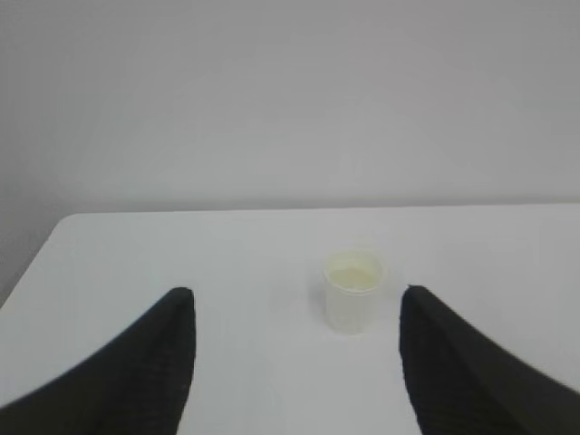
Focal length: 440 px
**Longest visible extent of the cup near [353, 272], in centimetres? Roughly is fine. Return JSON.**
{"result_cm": 10}

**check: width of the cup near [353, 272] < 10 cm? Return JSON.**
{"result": true}

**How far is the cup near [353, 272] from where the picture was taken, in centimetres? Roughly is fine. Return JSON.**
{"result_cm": 54}

